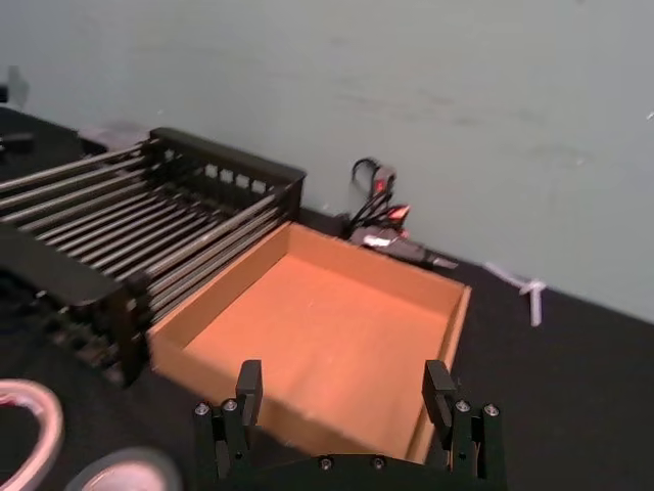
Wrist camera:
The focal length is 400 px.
How far is the spot at pixel (446, 117) from me, looking through this camera? I need it in inches.

17.0 inches.

In this image, is the spot at pixel (81, 357) over 5 inches away from the camera? Reply YES or NO.

YES.

I wonder if the spot at pixel (578, 149) is further away from the camera than the spot at pixel (313, 114). Reply YES or NO.

NO.

What's the camera depth reading for the spot at pixel (300, 392)? I need it in inches.

11.9 inches.

